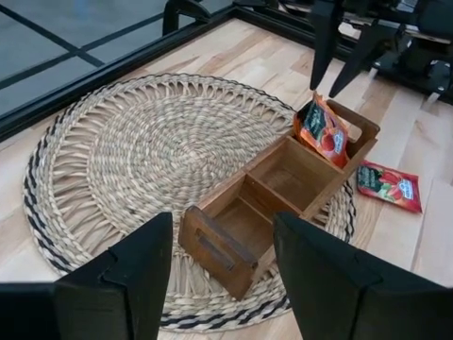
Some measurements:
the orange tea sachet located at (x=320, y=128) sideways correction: Right 125 mm.
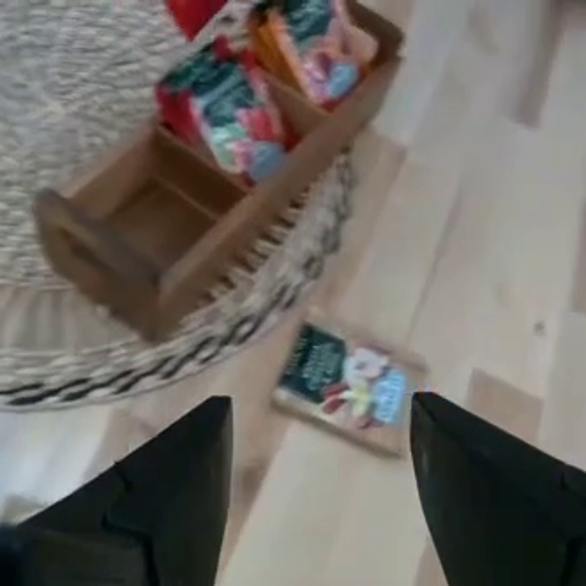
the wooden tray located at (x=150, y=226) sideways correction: Left 80 mm.
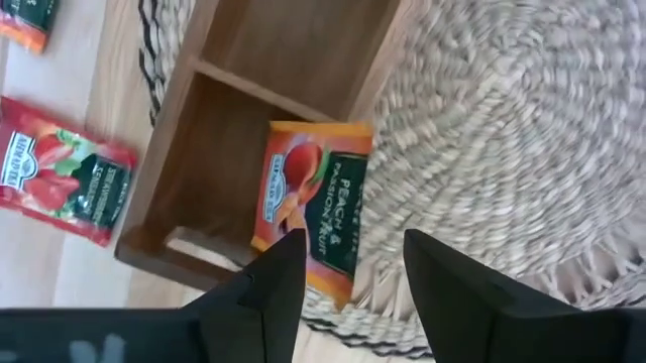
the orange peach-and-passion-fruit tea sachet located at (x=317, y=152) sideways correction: Left 13 mm.
